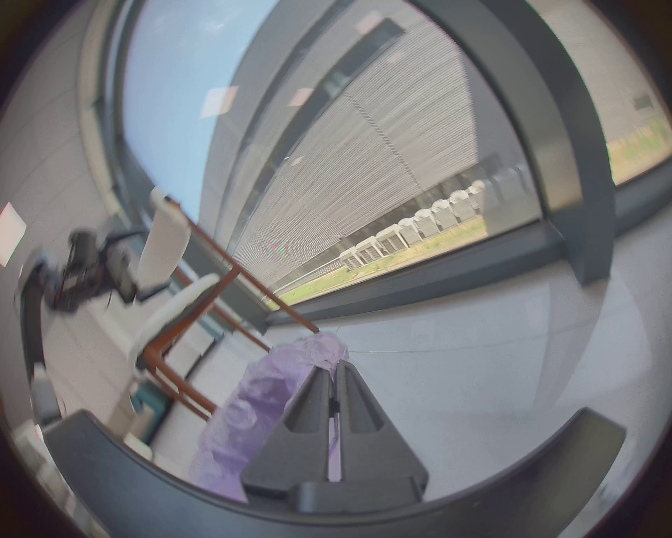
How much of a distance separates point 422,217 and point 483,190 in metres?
0.164

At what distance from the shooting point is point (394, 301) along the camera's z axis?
47.5 cm

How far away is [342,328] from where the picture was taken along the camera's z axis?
0.603m

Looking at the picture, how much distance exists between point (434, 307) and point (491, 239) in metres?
0.204

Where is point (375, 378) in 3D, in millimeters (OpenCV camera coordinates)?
(90, 241, 360)

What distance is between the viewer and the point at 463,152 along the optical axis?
255mm

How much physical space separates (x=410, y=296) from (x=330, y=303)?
33.2cm

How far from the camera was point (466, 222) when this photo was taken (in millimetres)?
340

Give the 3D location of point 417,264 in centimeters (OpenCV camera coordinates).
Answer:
(22.4, -1.3, 46.7)

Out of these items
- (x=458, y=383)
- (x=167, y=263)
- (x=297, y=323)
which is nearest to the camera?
(x=458, y=383)

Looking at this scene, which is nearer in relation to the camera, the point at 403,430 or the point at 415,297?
the point at 403,430

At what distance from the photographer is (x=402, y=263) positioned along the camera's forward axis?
0.495 metres

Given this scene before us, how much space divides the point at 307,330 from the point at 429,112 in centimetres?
83.5

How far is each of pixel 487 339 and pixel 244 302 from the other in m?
1.274

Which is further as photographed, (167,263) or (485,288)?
(167,263)

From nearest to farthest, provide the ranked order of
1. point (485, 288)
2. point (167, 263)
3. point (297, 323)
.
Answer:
1. point (485, 288)
2. point (167, 263)
3. point (297, 323)

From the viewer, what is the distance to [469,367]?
23.5 cm

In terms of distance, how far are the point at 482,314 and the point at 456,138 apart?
0.331 m

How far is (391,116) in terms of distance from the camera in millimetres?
286

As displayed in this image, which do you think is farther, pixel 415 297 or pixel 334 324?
pixel 334 324

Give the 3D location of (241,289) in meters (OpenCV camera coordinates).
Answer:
(-0.640, 0.134, 1.154)

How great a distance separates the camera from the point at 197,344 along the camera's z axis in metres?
2.533

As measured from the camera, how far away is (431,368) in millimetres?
288
